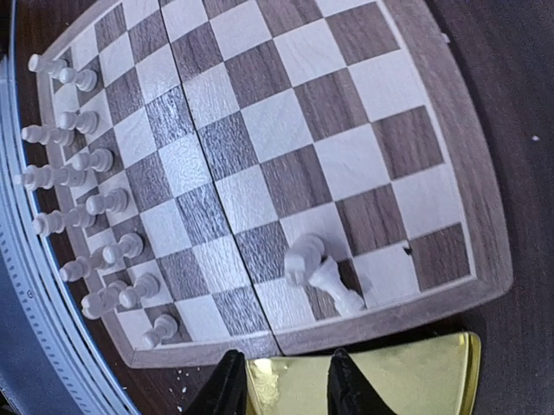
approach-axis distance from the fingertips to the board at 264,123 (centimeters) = 8.8
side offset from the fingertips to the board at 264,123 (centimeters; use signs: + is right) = -1.1
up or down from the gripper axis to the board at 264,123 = up
